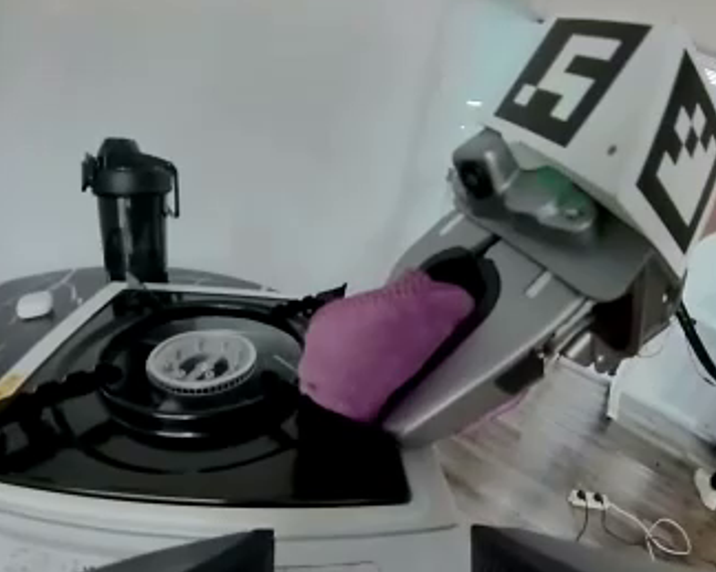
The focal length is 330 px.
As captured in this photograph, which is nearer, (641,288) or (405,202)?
(641,288)

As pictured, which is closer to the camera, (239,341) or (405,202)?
(239,341)

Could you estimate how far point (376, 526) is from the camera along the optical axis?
0.104m

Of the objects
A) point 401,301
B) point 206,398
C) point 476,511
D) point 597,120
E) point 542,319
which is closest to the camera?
point 597,120

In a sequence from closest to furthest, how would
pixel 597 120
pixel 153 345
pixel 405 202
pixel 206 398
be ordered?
pixel 597 120, pixel 206 398, pixel 153 345, pixel 405 202

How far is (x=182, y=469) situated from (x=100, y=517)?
0.124 ft

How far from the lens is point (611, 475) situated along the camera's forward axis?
3.893 ft

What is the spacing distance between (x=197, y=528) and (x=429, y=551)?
0.087 meters

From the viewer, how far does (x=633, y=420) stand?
1.670m

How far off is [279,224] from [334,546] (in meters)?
1.165

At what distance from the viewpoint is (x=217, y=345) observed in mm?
220

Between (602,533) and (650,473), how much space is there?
68.1 cm

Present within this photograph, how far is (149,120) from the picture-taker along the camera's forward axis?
2.575 ft

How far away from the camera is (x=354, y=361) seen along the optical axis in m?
0.128

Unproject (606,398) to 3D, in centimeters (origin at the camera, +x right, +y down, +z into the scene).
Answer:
(173.7, 70.5, 188.0)

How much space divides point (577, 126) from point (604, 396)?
2.578 metres

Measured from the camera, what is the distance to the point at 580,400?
180.2 cm

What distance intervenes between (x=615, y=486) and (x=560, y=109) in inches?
71.33

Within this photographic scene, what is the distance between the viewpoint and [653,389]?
5.799 feet

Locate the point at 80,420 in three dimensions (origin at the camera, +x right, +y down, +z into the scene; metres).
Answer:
(-0.138, 0.058, 0.129)

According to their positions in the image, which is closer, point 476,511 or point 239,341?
point 239,341

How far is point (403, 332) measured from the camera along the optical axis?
0.413 feet

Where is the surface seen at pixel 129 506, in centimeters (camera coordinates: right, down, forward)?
(-8.8, 7.7, 9.4)
